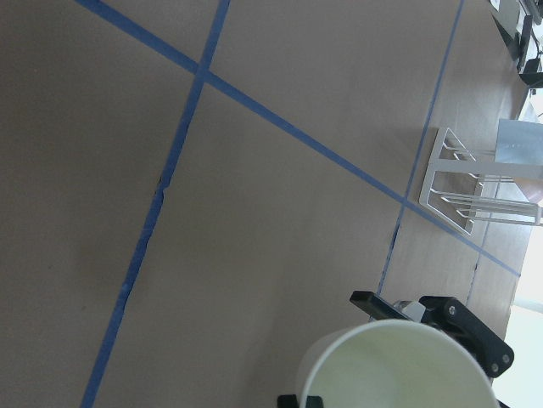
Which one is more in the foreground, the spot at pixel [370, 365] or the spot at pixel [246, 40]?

I'd say the spot at pixel [370, 365].

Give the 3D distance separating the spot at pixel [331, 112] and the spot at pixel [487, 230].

63.4 centimeters

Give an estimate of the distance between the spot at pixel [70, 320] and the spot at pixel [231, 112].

approx 21.0 centimeters

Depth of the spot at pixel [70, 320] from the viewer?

It's roughly 28.4 centimeters from the lens.

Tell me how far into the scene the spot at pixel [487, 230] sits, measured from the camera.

89.4 centimeters, roughly.

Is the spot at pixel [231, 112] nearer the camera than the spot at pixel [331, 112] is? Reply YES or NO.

YES

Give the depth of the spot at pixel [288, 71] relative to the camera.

I'd say 39.4 centimeters.

